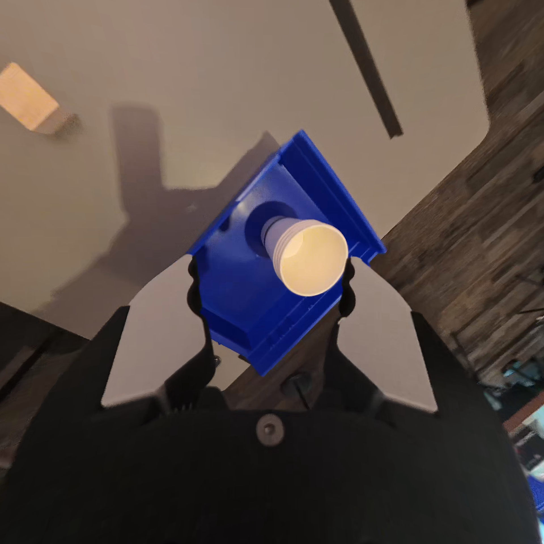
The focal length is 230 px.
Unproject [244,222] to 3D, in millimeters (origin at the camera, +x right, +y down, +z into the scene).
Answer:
(-44, -78, 363)

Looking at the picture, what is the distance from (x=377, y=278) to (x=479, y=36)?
5.821 feet

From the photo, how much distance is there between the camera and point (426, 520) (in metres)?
0.038

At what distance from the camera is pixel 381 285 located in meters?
0.101

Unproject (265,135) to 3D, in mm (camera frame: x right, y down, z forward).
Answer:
(-9, -194, 324)

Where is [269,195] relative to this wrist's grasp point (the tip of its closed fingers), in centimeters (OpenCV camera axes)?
(-0.5, -11.0, 21.3)

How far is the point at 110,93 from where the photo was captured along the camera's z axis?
0.260m

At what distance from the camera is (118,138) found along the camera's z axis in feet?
0.912

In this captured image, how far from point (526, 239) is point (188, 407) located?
8.972 ft

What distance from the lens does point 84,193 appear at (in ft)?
0.948

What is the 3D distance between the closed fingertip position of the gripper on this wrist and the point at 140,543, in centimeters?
12.1

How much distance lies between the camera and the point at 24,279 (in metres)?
0.306

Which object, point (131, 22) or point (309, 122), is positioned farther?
point (309, 122)

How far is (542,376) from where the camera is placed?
2832mm

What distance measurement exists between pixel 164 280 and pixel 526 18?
6.797 feet

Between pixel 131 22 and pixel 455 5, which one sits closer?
pixel 131 22

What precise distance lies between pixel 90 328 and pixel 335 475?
1.432 feet

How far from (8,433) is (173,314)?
6.250 ft

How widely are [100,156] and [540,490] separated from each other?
2472 millimetres

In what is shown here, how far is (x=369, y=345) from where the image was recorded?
0.073m

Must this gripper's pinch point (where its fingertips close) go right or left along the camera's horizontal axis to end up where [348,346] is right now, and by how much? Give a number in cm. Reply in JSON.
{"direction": "right", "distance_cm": 2.4}

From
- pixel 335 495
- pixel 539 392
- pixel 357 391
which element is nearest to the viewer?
pixel 335 495

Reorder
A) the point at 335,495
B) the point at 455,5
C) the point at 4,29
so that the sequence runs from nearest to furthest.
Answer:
the point at 335,495 < the point at 4,29 < the point at 455,5

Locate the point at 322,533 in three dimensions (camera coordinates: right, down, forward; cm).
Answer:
(0.8, 4.2, 3.7)

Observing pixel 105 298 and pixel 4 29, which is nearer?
pixel 4 29

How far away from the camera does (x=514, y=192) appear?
1.582 m

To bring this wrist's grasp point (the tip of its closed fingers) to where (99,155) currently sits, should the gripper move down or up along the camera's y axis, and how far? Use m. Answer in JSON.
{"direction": "up", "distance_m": 0.133}
